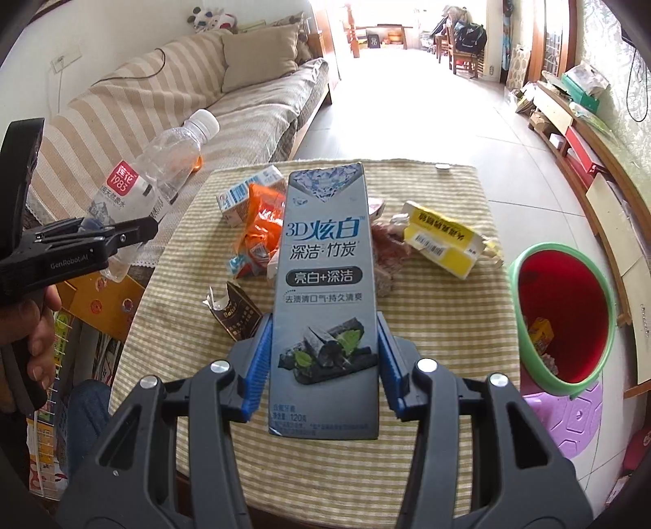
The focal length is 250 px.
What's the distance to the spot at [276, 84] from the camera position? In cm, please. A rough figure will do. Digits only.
107
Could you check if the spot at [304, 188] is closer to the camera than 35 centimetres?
yes
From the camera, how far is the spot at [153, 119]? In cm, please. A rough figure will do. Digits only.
79
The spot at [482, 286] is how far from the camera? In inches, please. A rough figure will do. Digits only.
10
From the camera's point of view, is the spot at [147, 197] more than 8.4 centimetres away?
yes
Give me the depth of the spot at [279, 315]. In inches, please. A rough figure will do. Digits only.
4
